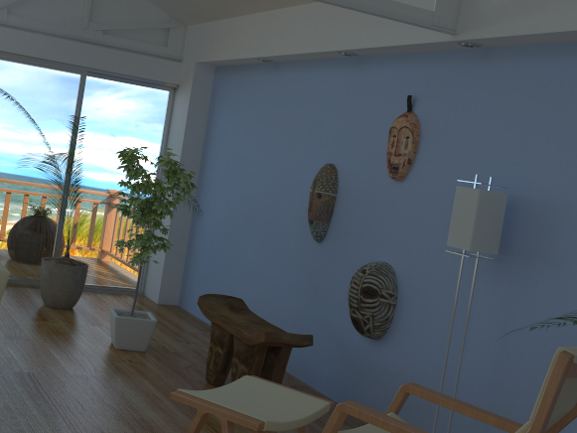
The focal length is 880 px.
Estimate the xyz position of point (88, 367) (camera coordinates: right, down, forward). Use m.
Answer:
(-1.23, 0.93, 5.37)

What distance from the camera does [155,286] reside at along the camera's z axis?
8024mm

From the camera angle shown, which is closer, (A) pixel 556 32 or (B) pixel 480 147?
(A) pixel 556 32

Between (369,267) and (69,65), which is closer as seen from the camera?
(369,267)

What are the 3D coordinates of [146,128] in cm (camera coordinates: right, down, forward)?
(-132, -82, 810)

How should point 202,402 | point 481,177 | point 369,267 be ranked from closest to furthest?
point 202,402
point 481,177
point 369,267

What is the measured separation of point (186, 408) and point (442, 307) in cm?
151

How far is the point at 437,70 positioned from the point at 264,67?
7.33 feet

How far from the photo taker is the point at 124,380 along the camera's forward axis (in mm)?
5226

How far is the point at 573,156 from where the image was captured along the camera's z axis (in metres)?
4.14

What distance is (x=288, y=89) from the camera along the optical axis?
21.7ft

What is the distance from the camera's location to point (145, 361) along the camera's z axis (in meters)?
5.76

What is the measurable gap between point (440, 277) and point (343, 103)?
5.21ft

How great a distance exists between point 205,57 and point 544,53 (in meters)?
3.84

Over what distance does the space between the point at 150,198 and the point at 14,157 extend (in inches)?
82.1

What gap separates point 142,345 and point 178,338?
2.21ft

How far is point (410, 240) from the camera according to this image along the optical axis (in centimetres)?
513

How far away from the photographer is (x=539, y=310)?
4.22m

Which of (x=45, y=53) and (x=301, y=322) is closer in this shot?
(x=301, y=322)

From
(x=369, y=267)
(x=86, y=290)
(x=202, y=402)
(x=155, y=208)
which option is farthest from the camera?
(x=86, y=290)

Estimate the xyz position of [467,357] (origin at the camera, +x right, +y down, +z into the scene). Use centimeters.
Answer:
(91, 72, 461)

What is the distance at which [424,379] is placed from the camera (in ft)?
16.0

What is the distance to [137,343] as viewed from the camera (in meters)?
5.99
